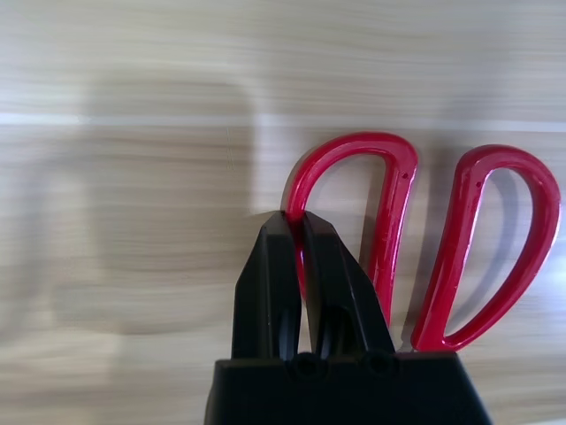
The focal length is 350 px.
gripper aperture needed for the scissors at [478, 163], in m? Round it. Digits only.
0.04
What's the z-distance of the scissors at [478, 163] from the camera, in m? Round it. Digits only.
0.14
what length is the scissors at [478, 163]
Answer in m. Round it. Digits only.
0.09
